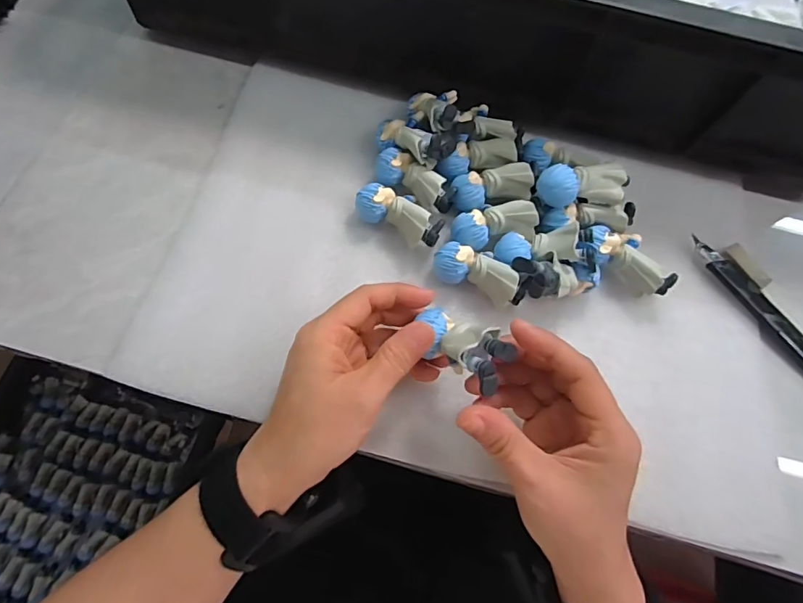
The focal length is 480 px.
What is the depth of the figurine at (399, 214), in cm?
33.3
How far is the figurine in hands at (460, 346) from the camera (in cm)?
25.5
